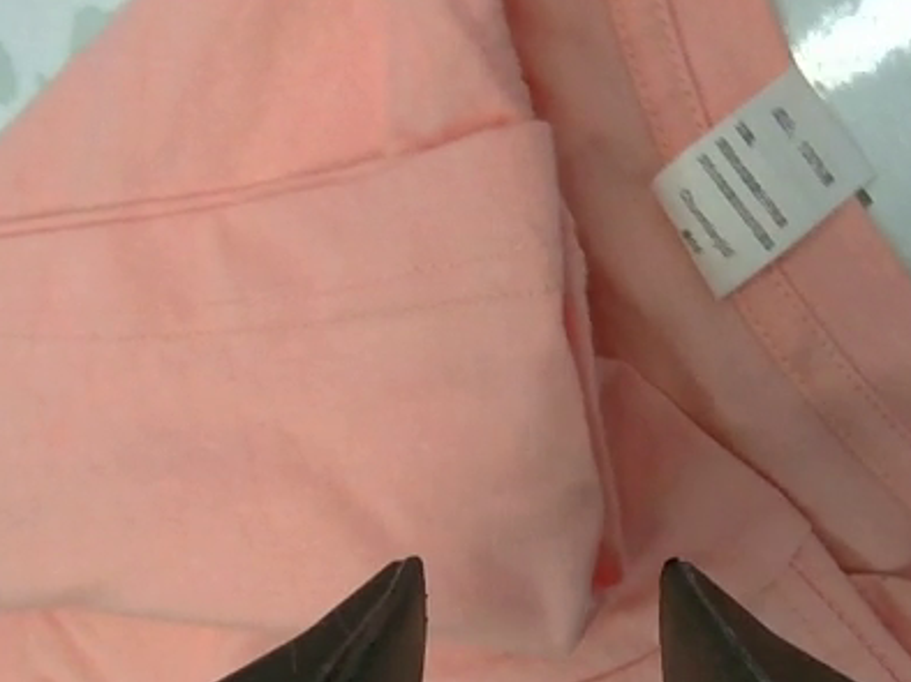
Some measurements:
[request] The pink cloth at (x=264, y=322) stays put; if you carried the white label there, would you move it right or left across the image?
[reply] left
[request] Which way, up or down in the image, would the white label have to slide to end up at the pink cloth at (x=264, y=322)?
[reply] down
